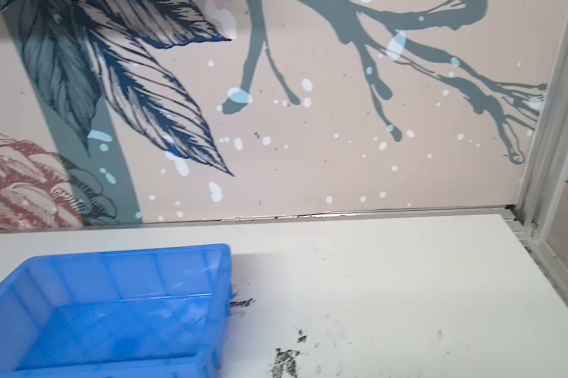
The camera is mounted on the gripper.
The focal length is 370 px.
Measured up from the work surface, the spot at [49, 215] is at 0.0 cm.
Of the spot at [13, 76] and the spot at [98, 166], the spot at [13, 76] is higher.
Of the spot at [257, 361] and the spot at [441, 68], the spot at [257, 361] is lower.
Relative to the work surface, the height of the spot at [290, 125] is 10.6 cm.
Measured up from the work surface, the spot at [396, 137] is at 8.7 cm.
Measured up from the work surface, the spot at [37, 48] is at 20.3 cm.
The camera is 27.6 cm above the work surface.
